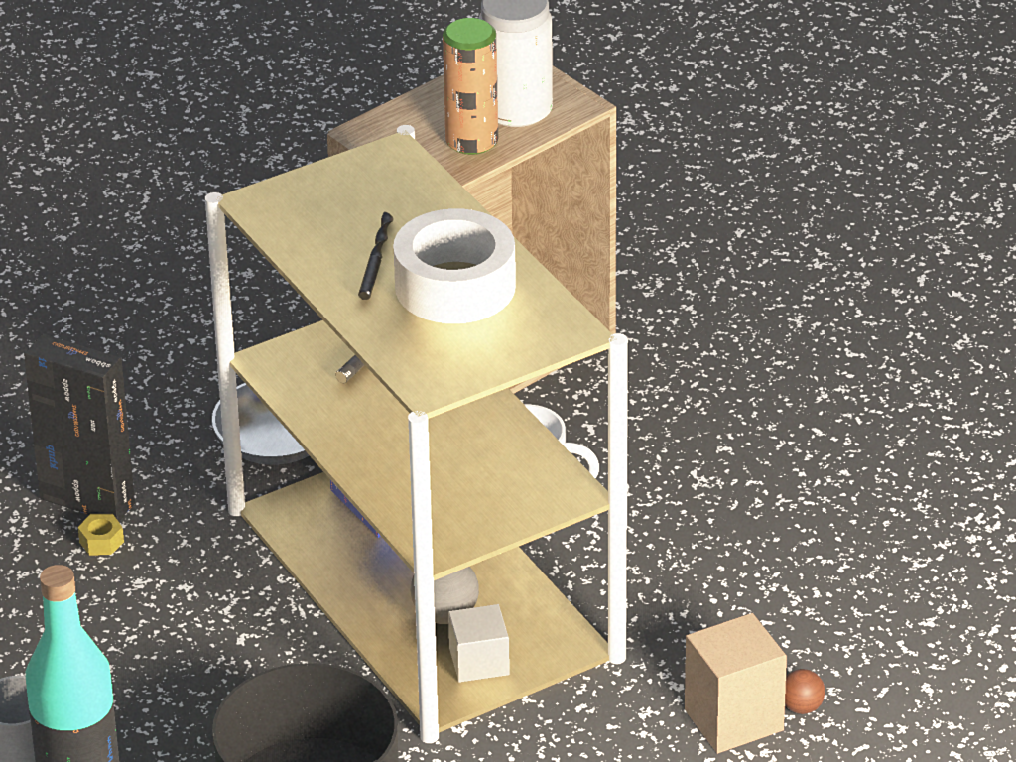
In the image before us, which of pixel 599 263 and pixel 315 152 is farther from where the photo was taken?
pixel 315 152

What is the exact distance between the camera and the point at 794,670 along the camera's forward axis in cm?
395.7

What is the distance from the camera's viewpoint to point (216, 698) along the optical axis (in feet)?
12.916

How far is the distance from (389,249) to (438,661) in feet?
1.360

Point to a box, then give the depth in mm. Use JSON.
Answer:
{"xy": [79, 427], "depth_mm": 4077}

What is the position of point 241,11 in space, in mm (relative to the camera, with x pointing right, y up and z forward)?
(-315, 436, 4859)

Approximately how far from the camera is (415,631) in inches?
157.41

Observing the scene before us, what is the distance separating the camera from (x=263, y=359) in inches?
158.39

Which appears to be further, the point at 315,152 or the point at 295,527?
the point at 315,152

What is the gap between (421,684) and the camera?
3.840 meters

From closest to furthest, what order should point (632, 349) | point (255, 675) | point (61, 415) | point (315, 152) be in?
point (255, 675) < point (61, 415) < point (632, 349) < point (315, 152)

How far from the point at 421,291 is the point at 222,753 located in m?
0.471

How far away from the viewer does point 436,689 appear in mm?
3850

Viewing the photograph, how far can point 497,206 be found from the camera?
438.1cm

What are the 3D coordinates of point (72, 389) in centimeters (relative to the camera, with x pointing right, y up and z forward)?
(-42.8, -0.8, 404.9)

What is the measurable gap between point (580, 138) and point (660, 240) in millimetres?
292

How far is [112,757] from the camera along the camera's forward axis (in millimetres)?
3741

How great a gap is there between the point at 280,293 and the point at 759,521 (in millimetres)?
629
